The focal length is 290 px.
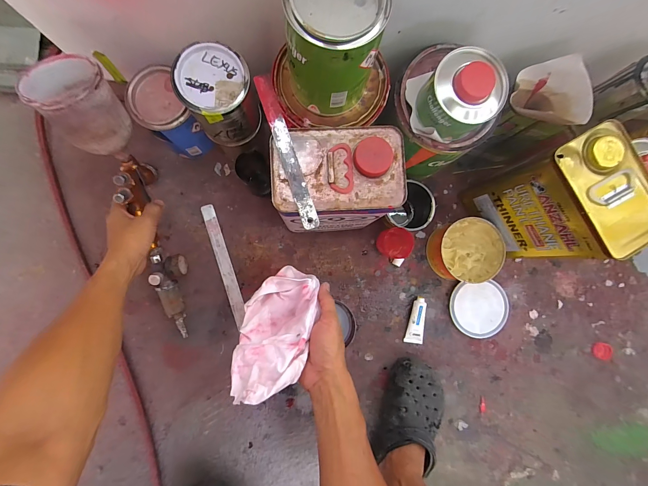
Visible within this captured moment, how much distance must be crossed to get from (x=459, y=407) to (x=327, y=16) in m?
0.70

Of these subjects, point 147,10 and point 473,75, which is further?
point 147,10

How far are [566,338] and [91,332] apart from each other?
84.0 cm

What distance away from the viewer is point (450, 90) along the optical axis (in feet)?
1.29

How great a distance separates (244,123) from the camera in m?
0.45

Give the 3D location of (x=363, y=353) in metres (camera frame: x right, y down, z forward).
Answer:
(0.080, 0.225, 0.594)

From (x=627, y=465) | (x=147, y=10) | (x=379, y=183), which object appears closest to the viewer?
(x=379, y=183)

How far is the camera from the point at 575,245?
42.2 centimetres

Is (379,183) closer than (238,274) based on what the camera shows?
Yes

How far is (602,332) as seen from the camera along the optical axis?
2.084 feet

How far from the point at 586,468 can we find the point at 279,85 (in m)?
0.94

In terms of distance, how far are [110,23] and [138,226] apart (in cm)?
31.2

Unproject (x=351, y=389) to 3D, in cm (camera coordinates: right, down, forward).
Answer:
(3.5, 18.8, 37.4)

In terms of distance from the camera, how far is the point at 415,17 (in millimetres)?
424

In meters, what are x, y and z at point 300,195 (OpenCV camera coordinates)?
(-0.029, -0.058, 0.355)

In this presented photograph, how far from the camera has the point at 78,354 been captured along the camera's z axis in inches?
11.74

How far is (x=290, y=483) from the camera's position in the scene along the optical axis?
0.57m

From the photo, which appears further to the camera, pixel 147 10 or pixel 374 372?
pixel 374 372

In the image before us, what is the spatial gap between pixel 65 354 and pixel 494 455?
74.8cm

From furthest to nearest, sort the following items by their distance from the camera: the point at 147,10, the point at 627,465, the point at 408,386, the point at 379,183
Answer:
the point at 627,465
the point at 408,386
the point at 147,10
the point at 379,183

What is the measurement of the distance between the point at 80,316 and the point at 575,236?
25.40 inches

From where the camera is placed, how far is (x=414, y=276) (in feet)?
2.02

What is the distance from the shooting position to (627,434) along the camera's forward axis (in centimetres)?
61.9
